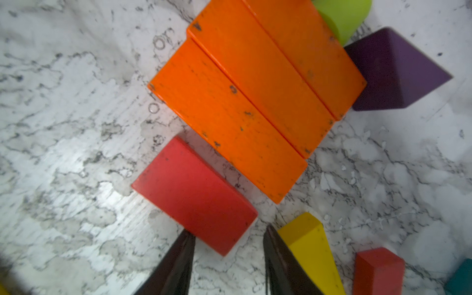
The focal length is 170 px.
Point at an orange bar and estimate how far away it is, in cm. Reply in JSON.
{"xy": [225, 30], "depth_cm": 7.8}
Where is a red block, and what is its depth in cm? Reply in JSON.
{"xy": [379, 272], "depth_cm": 11.9}
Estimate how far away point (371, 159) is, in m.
0.125
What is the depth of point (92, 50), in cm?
7.9
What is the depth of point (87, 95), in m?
0.080
